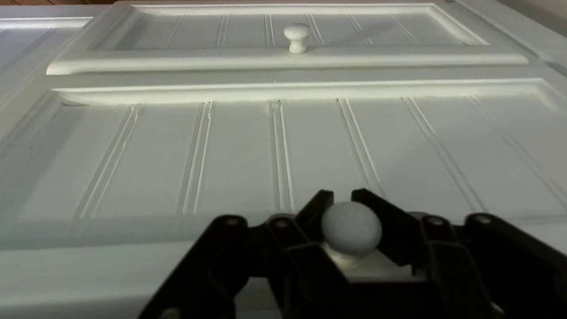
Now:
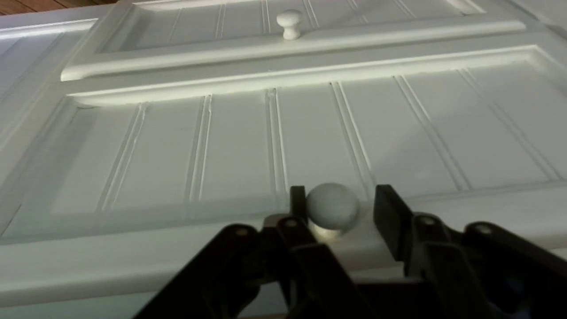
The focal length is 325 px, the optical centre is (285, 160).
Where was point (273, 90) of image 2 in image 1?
[278, 102]
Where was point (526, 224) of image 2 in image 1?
hidden
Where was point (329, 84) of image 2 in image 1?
[336, 100]
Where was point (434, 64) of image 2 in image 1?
[443, 88]
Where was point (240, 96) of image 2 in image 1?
[242, 105]
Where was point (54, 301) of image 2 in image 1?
out of view
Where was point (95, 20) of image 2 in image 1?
[90, 19]
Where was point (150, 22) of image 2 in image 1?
[149, 25]
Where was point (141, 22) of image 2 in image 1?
[139, 24]
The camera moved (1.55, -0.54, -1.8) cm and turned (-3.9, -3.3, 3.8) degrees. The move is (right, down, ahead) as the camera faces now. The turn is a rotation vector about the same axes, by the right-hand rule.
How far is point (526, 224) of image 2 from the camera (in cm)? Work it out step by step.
Same point in image 1: hidden, so can't triangulate
Estimated depth ≈ 17.0 cm
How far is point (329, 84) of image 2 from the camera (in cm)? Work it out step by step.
Same point in image 1: (336, 100)
Lens distortion: small
Without the rotation = (336, 100) rotated by (3.9, 3.3, -3.8) degrees = (351, 72)
Parallax in x = 351 - 329 = 22 px
Pixels from centre = 351 - 285 = 66 px
Depth = (focal length · move right - pixels from centre · move ahead) / parallax = (325 · 1.55 - 66 · (-1.8)) / 22 = (503.75 - (-118.8)) / 22 = 622.55 / 22 = 28.3 cm
